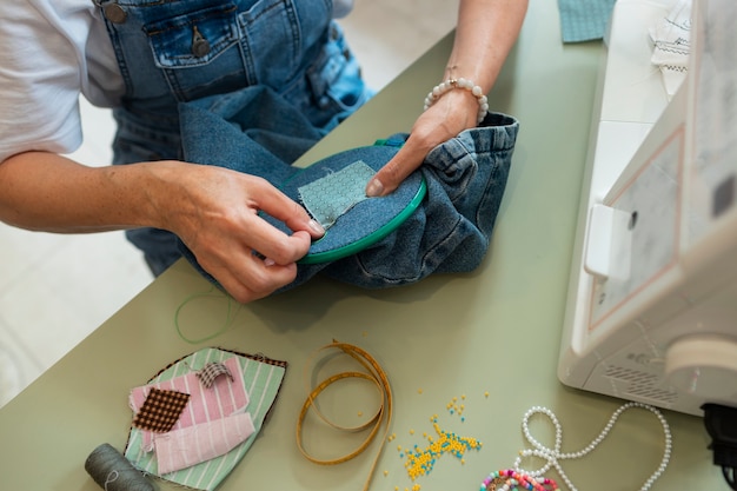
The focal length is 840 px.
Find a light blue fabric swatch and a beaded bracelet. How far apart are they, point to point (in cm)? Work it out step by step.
Light blue fabric swatch: pixel (336, 192), depth ≈ 94.0 cm
Beaded bracelet: pixel (459, 85), depth ≈ 98.1 cm
Offset across the image ≈ 19.2 cm
Depth offset = 98.1 − 94.0 = 4.1 cm
Straight-line distance = √(offset across the image² + depth offset²) = √(19.2² + 4.1²) = 19.6 cm
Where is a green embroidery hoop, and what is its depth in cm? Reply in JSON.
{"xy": [362, 211], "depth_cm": 90.4}
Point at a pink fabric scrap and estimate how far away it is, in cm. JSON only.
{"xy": [198, 398], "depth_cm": 91.8}
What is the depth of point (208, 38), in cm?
103.8
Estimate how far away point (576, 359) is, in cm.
82.8
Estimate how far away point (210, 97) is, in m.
1.075
